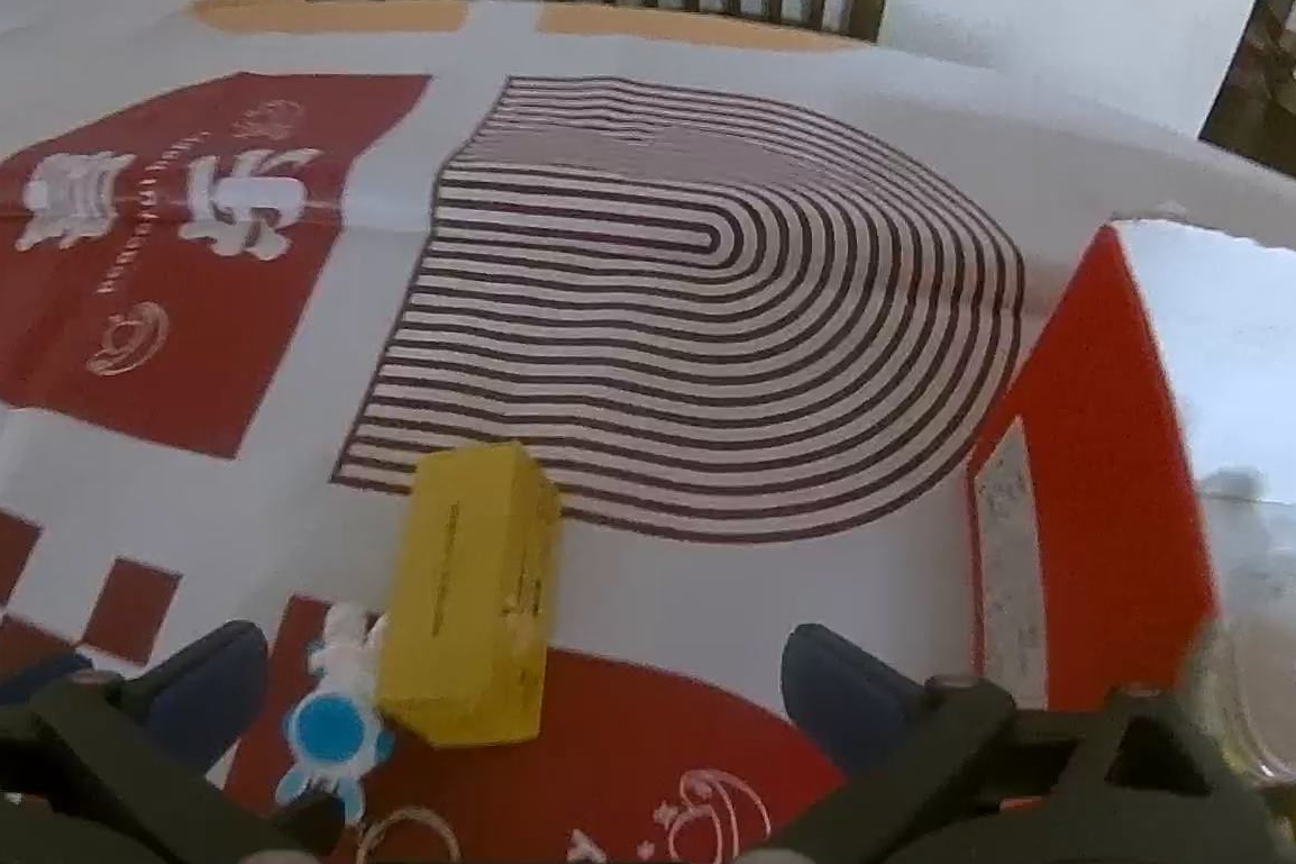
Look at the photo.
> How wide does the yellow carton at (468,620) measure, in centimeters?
4.1 centimeters
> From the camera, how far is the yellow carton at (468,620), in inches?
7.6 inches
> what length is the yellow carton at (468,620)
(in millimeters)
78 millimeters
